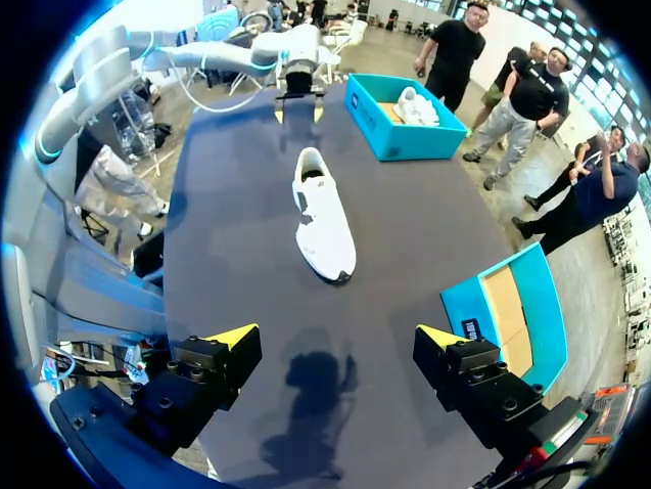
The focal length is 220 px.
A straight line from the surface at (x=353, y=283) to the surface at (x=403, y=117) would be 66 cm long.
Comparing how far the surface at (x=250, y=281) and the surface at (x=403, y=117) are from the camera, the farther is the surface at (x=403, y=117).
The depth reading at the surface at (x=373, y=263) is 47 cm.
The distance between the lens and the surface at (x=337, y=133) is 64 cm.
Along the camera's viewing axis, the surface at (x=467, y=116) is 228 cm out.
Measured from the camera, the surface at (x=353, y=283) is 45 cm away.
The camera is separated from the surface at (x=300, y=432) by 31 cm.
